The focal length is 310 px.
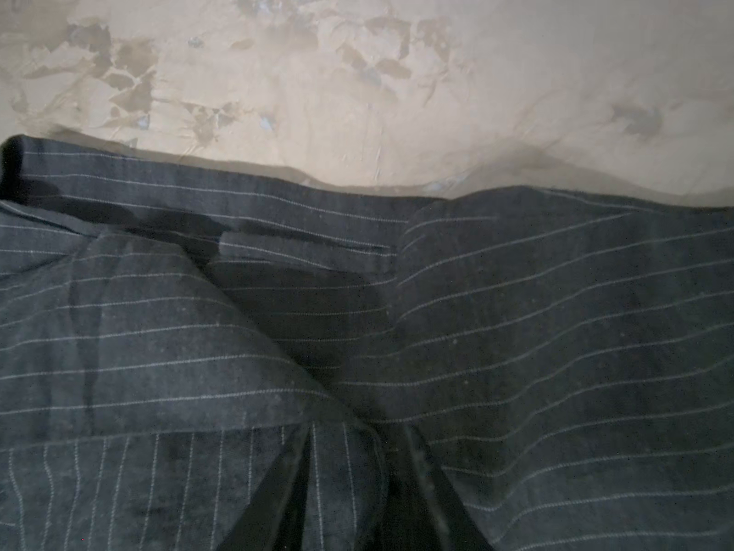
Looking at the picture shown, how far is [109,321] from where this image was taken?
4.68 inches

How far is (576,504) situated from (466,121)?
0.495 feet

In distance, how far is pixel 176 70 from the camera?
7.01 inches

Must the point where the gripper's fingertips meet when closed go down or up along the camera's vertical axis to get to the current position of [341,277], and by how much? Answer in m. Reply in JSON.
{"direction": "up", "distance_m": 0.049}

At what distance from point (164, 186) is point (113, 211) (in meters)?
0.04

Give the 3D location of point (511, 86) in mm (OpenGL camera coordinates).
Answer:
(72, 89, -158)

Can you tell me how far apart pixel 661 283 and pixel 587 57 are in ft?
0.37

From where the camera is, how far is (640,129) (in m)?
0.15

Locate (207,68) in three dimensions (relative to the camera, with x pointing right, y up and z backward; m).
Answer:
(-0.094, 0.113, -0.176)

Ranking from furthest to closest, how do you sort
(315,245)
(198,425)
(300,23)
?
(300,23)
(315,245)
(198,425)

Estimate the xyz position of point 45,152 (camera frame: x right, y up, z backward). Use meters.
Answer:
(-0.182, 0.065, -0.166)

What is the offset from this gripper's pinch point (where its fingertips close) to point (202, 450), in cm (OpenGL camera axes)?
(-5.7, -1.2, -1.9)

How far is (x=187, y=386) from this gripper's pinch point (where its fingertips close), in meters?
0.06

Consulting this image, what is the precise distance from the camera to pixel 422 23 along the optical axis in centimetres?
16.6

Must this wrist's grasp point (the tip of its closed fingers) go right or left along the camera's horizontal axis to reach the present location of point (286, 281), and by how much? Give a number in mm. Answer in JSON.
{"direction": "left", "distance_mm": 34}

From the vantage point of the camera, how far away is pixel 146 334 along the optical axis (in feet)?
0.38

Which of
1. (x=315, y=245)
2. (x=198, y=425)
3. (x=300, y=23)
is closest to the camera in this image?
(x=198, y=425)

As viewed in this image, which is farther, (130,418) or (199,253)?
(199,253)

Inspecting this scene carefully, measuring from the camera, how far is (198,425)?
107mm

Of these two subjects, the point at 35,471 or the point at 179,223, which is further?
the point at 179,223

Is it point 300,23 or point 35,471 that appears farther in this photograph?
point 300,23

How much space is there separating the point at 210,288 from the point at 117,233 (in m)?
0.06

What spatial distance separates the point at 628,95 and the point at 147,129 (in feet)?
0.83

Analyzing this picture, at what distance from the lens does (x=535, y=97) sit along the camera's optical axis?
15.6 centimetres

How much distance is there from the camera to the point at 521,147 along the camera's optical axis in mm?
154

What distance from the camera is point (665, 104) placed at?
0.15 m
